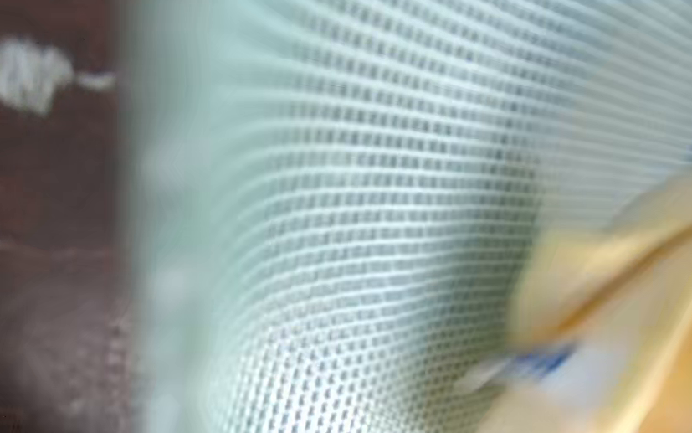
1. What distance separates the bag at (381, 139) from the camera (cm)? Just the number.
8.7
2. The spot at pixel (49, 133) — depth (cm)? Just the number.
5.6
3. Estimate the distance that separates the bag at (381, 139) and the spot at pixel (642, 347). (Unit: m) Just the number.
0.064
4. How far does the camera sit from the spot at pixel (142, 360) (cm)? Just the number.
7.3
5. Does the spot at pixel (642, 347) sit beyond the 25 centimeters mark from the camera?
No.
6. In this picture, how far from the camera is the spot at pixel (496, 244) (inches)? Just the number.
4.8
